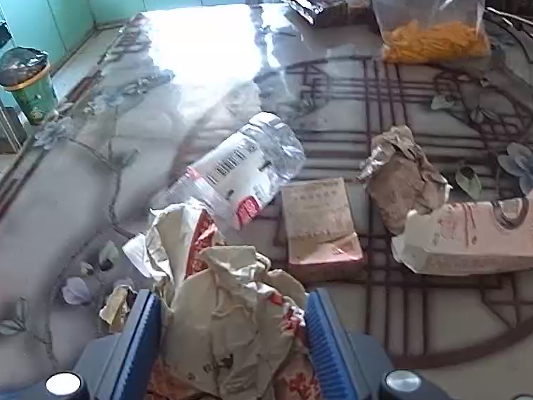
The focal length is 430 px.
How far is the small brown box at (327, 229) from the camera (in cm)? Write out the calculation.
Physical span ~ 5.3 cm
Endpoints: (286, 235), (354, 226)
Apparent span = sqrt((354 - 286)**2 + (235 - 226)**2) = 69 px
Distance = focal length * physical span / apparent span = 430 * 5.3 / 69 = 33.0 cm
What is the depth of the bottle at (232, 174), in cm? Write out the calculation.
Physical span ~ 6.4 cm
Endpoints: (209, 151), (264, 206)
Apparent span = sqrt((264 - 209)**2 + (206 - 151)**2) = 78 px
Distance = focal length * physical span / apparent span = 430 * 6.4 / 78 = 35.3 cm
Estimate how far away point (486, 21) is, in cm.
60.3
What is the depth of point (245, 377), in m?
0.114
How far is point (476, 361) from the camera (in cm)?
24.8
